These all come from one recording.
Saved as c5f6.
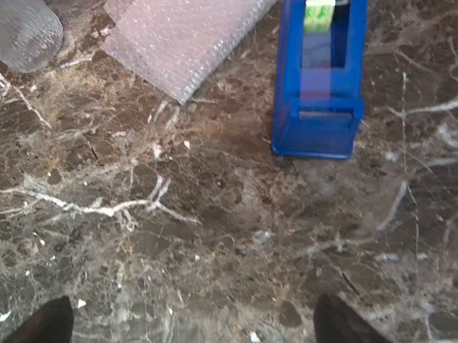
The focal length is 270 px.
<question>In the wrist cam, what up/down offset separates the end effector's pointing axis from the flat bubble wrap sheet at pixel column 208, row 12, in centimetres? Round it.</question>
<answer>up: 9</answer>
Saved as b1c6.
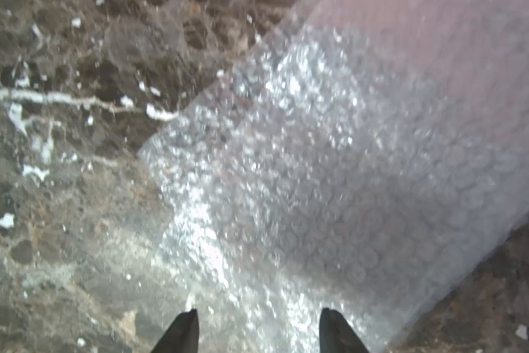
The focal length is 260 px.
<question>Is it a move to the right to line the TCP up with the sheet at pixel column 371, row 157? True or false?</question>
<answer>true</answer>
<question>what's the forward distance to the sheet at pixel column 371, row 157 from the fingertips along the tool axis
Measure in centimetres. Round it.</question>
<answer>8</answer>
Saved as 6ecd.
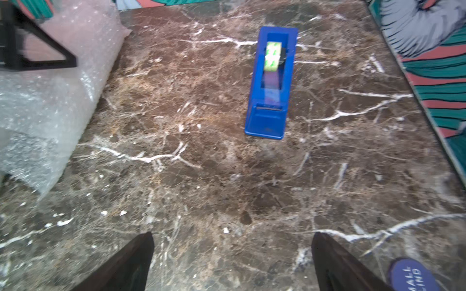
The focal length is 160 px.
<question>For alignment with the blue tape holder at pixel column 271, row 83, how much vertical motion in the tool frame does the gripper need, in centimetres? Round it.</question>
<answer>up: 6</answer>
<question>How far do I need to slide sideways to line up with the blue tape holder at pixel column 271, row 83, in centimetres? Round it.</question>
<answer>right: 5</answer>
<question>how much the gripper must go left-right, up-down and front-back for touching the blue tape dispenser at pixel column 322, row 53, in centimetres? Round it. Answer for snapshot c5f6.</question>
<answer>right: 9 / up: 6 / forward: 14</answer>
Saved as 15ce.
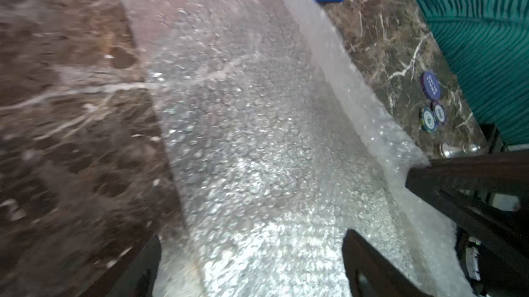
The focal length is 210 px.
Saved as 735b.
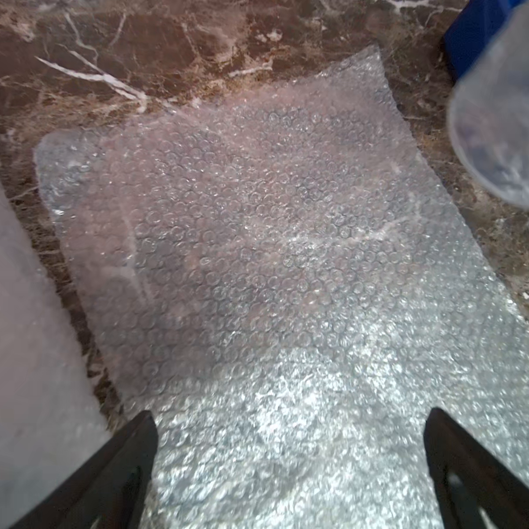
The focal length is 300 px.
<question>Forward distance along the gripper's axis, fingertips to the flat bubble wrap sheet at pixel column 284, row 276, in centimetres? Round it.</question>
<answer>13</answer>
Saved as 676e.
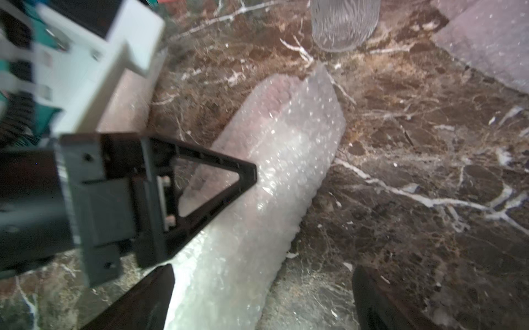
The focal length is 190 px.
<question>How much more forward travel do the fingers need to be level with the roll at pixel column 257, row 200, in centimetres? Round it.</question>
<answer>5</answer>
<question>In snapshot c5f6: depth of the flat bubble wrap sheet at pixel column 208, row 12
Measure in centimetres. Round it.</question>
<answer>29</answer>
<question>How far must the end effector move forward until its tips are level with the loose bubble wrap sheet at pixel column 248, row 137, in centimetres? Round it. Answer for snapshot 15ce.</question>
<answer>10</answer>
